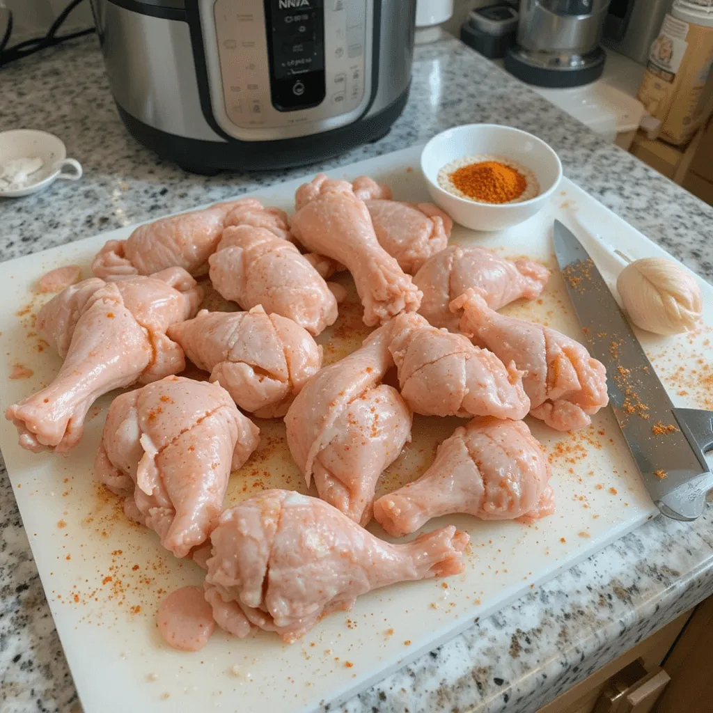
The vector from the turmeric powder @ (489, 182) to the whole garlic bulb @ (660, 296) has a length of 5.6 inches.
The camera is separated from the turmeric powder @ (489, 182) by 26.4 inches.
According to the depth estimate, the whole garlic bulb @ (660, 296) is 23.3 inches from the camera.
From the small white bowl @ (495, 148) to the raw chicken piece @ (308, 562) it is 13.7 inches.
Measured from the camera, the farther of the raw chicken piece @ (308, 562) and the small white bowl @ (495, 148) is the small white bowl.
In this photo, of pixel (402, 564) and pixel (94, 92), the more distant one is pixel (94, 92).
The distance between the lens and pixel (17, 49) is 32.9 inches.
